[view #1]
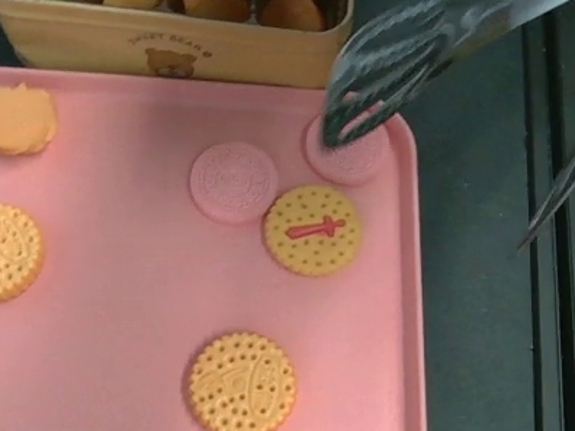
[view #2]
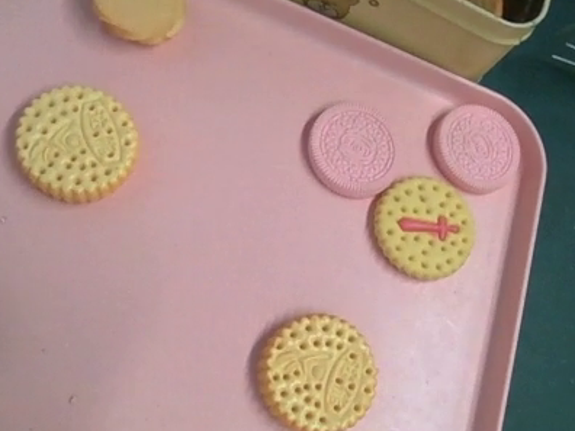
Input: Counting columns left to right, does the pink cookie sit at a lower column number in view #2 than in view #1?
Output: No
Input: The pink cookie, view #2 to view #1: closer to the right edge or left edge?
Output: Left edge
